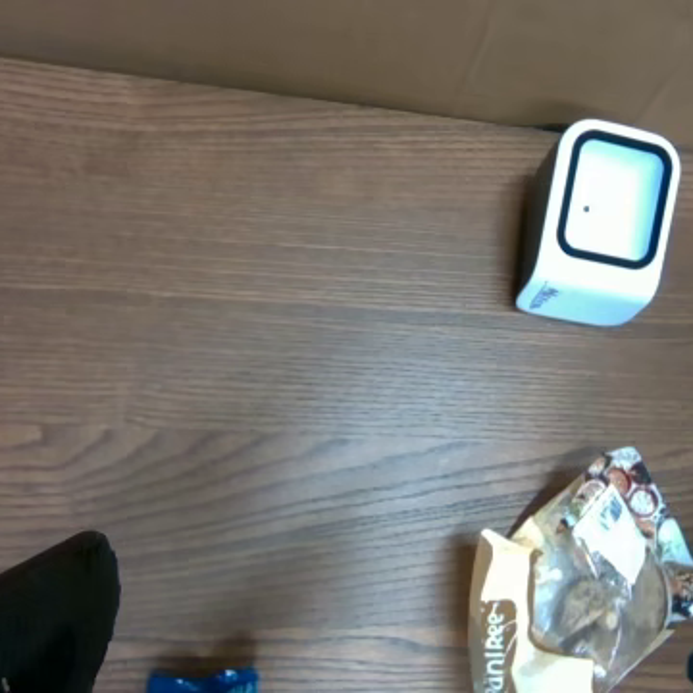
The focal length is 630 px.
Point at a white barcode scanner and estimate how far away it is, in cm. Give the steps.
Pixel: (609, 174)
Edge pixels: (578, 322), (616, 123)
Size in the image = √((616 − 578)² + (322 − 123)²) = 203 px
Real size ≈ 13.9 cm
Distance from the camera = focal length × real size / size in the image = 630 × 13.9 / 203 = 43.1 cm
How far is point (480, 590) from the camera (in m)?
0.389
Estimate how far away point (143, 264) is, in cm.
41.9
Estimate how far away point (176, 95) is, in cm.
45.3
